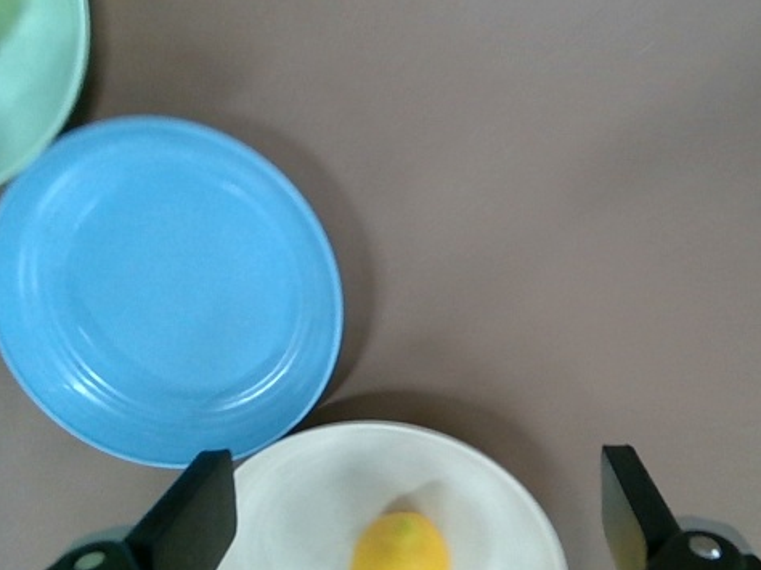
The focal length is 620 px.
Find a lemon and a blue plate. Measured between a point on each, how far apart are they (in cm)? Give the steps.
Lemon: at (400, 567), depth ≈ 32.2 cm
Blue plate: at (159, 286), depth ≈ 34.7 cm
Difference in the image plane ≈ 19.9 cm
Depth difference = 34.7 - 32.2 = 2.5 cm
Total distance = sqrt(difference in the image plane^2 + depth difference^2) = sqrt(19.9^2 + 2.5^2) = 20.1 cm
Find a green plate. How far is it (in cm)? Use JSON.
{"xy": [15, 85], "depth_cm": 32.5}
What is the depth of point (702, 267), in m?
0.345
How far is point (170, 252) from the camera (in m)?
0.342
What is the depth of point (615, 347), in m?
0.356
